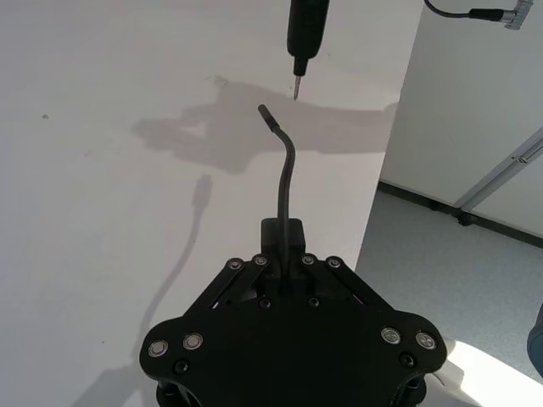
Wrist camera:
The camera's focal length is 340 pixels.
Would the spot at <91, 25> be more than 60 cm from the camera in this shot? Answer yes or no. no
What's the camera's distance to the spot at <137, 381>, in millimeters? Roughly 222 mm.
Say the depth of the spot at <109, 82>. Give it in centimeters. About 36.2 cm.
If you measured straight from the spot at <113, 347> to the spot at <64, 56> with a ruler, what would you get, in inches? Around 12.9 in.
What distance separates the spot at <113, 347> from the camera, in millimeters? It's about 231 mm away.
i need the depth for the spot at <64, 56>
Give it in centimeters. Its depth is about 37.3 cm.
